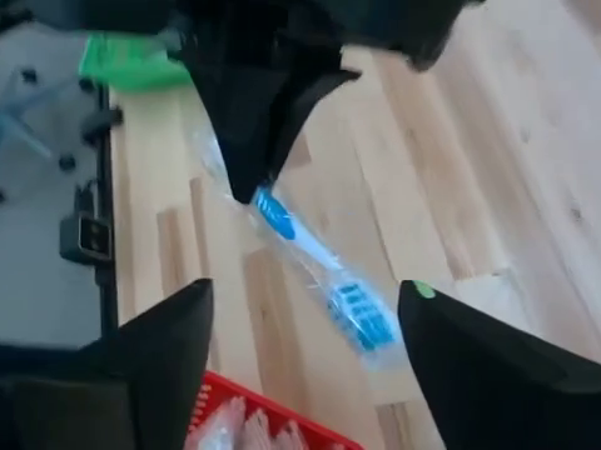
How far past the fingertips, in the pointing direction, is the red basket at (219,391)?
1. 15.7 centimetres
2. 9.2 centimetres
1. 15.7 centimetres
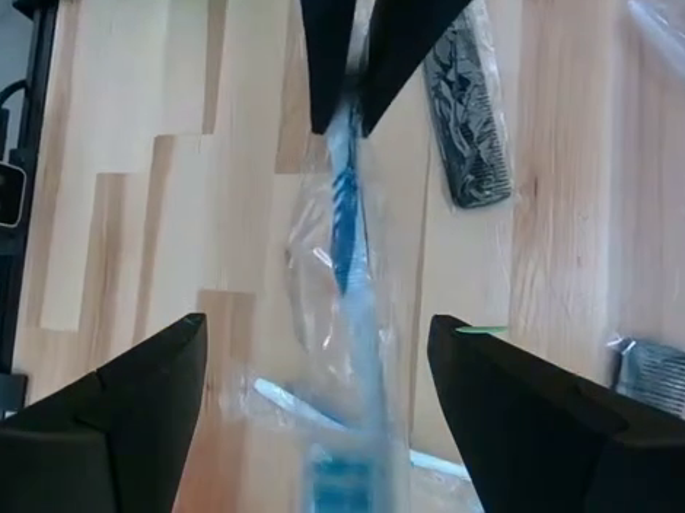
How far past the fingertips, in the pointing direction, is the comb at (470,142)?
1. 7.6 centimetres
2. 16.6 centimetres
2. 16.6 centimetres
